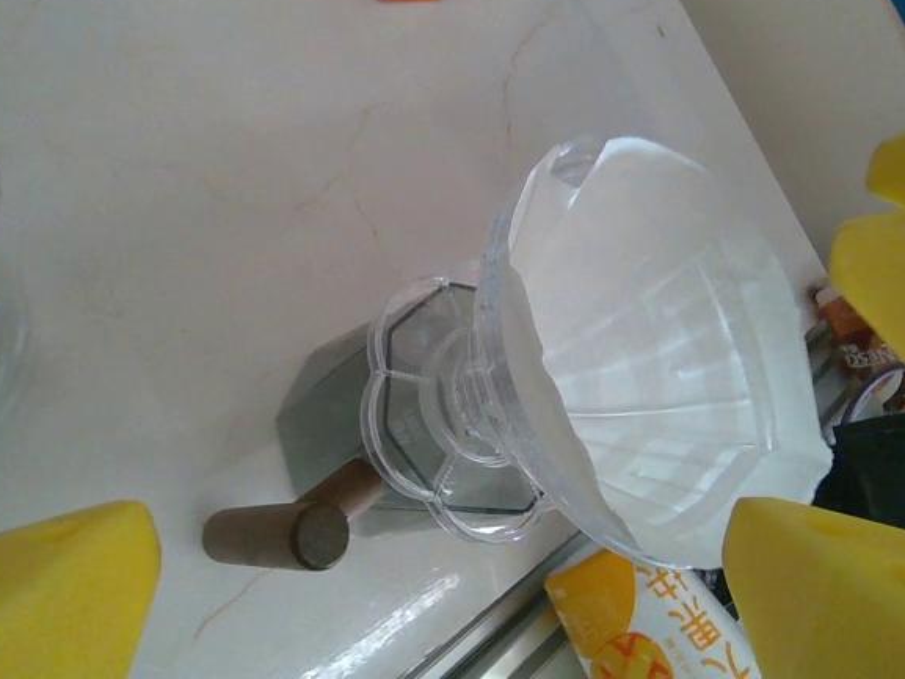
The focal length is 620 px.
Q: Left/right offset of the grey stand at (328, 397) with respect to the end effector?
A: 4.0 cm left
Q: If we only count the gripper's forward direction, how far is the grey stand at (328, 397) from the fingertips?
A: Approximately 12.2 cm
